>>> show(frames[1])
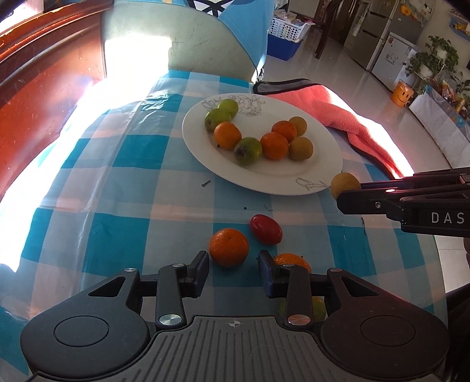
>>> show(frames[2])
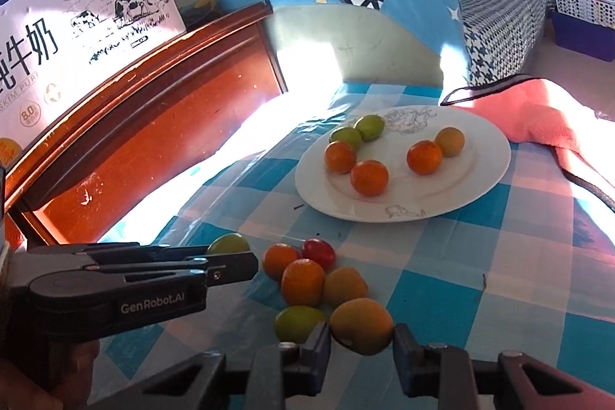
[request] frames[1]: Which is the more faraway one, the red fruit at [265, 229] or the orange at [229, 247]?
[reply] the red fruit
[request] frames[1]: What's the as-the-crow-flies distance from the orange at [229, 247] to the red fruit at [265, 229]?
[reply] 4.3 cm
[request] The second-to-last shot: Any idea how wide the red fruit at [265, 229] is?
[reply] 2.2 cm
